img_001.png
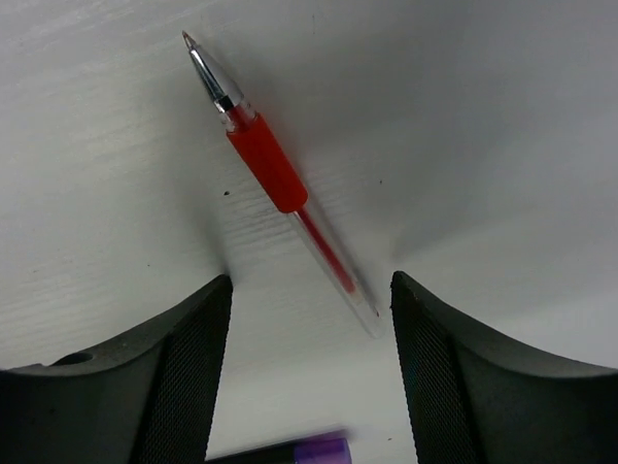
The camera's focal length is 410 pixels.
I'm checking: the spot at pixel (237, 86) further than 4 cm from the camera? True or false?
true
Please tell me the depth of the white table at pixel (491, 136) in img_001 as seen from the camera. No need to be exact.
about 12 cm
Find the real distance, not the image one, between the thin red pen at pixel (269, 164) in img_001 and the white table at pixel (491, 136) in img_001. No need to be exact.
about 7 cm
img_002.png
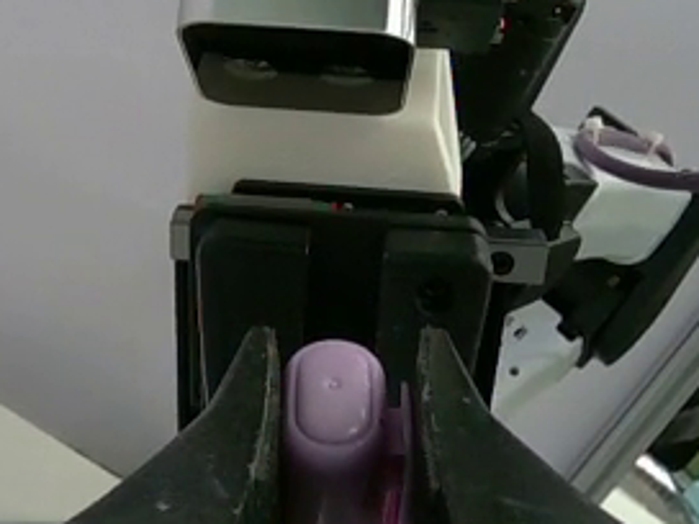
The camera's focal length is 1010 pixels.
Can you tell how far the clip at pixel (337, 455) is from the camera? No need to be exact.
about 12 cm
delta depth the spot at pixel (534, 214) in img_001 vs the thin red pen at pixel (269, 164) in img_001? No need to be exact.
about 3 cm
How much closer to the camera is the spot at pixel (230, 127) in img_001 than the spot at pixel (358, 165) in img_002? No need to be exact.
10 cm
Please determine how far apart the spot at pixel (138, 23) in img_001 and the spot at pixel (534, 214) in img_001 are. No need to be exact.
about 14 cm
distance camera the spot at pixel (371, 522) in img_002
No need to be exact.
about 13 cm
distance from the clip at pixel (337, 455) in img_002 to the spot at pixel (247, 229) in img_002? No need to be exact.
about 8 cm
